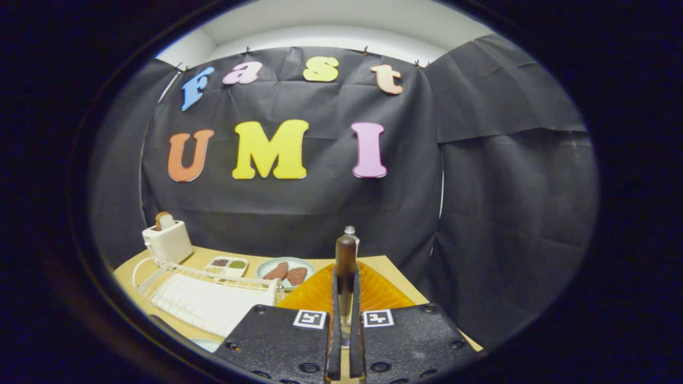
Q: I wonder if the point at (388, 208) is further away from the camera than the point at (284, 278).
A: Yep
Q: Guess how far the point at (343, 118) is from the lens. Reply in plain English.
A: Looking through the camera, the point at (343, 118) is about 0.737 m away.
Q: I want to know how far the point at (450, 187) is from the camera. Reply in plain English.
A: The range from the camera to the point at (450, 187) is 0.772 m.
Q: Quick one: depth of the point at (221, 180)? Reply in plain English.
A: The point at (221, 180) has a depth from the camera of 0.623 m.
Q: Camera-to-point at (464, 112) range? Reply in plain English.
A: Seen from the camera, the point at (464, 112) lies at a depth of 0.597 m.
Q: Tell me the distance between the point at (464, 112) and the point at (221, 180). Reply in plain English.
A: In the real scene, the point at (464, 112) and the point at (221, 180) are separated by 1.222 m, point to point.
